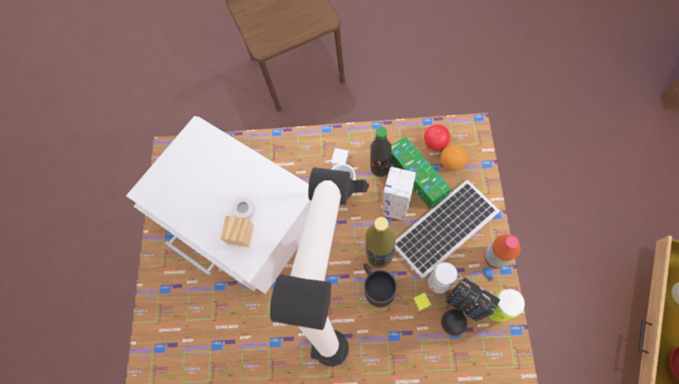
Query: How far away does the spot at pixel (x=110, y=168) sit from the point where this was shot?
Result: Seen from the camera, the spot at pixel (x=110, y=168) lies at a depth of 242 centimeters.
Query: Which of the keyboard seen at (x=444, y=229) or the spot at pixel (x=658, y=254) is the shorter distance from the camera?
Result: Of the two, the keyboard seen at (x=444, y=229) and the spot at pixel (x=658, y=254), the one nearest the camera is the keyboard seen at (x=444, y=229).
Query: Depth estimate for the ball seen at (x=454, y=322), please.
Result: By my estimate, the ball seen at (x=454, y=322) is 116 centimeters from the camera.
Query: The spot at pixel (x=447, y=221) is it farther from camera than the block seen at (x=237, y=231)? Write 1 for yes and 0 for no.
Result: 1
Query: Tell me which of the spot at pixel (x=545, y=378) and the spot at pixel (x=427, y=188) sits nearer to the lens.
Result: Of the two, the spot at pixel (x=545, y=378) and the spot at pixel (x=427, y=188), the one nearest the camera is the spot at pixel (x=427, y=188).
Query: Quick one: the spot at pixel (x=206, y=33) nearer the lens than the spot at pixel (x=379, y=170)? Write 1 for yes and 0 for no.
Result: 0
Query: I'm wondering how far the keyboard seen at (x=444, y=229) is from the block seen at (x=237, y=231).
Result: The segment joining the block seen at (x=237, y=231) and the keyboard seen at (x=444, y=229) has a length of 58 centimeters.
